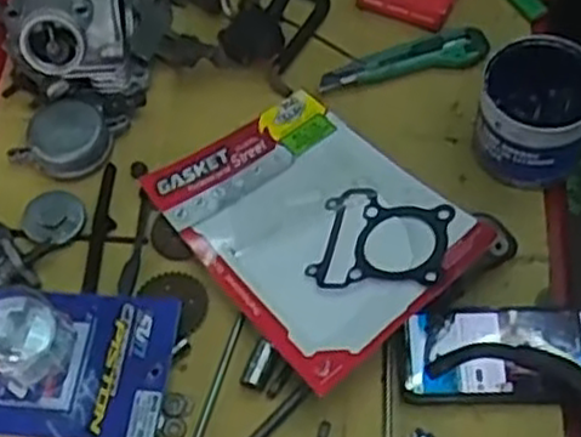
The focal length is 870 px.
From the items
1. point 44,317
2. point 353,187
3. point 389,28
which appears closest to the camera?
point 44,317

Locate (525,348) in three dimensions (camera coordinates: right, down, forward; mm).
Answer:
(183, 102, 678)

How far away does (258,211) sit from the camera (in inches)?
30.40

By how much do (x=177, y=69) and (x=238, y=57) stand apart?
0.06 m

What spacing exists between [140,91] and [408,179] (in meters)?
0.27

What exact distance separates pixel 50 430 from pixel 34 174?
0.807 feet

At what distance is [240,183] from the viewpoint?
79.3 centimetres

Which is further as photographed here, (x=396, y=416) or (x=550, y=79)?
(x=550, y=79)

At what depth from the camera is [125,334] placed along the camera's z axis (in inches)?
27.98

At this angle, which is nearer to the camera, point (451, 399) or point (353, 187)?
point (451, 399)

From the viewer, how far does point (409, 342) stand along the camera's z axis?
70.9 centimetres

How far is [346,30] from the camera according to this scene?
2.896 ft

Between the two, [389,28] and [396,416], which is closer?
[396,416]

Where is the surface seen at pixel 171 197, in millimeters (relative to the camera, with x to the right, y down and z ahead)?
(-106, -19, 783)

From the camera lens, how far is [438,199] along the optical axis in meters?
0.72

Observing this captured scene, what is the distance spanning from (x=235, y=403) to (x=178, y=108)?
0.989 ft

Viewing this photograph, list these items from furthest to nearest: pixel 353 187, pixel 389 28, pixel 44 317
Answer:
pixel 389 28 → pixel 353 187 → pixel 44 317

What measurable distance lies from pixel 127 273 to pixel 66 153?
132 millimetres

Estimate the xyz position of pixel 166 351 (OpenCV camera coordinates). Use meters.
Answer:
(-0.099, 0.107, 0.703)

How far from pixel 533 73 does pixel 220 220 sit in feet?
1.00

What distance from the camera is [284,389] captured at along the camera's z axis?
690 millimetres

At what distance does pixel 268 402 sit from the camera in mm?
691

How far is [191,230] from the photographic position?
764 mm
